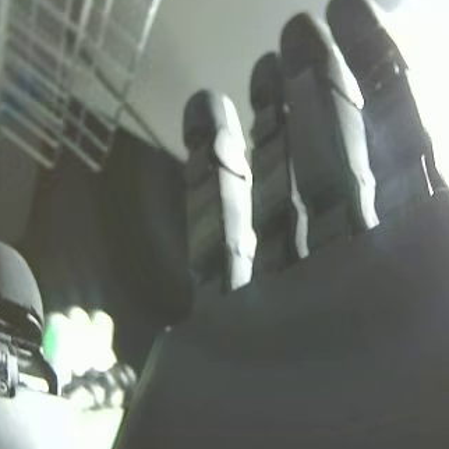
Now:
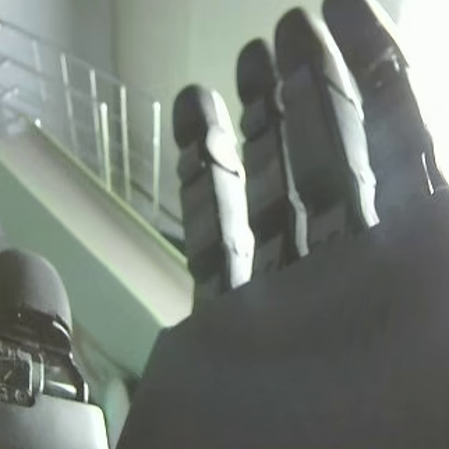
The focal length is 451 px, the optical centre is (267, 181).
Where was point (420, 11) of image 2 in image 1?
out of view
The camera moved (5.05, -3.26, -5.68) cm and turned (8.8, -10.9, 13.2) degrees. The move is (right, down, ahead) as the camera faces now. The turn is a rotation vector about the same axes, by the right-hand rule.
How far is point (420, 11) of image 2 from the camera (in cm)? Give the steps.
Match in image 1: out of view, so can't triangulate
Depth ≈ 36.3 cm
